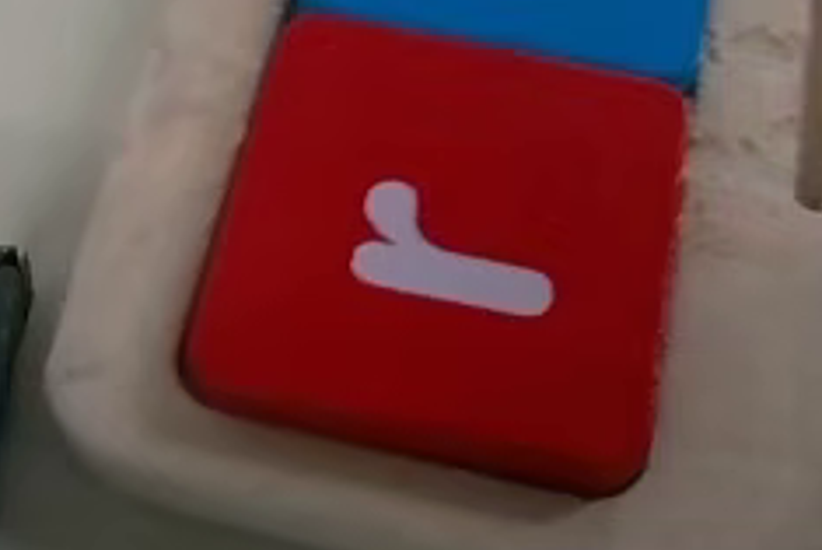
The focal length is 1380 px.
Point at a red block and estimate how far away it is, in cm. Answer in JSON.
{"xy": [445, 232], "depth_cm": 8.9}
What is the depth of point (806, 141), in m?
0.105
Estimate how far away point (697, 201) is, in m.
0.099
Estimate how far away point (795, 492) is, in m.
0.089
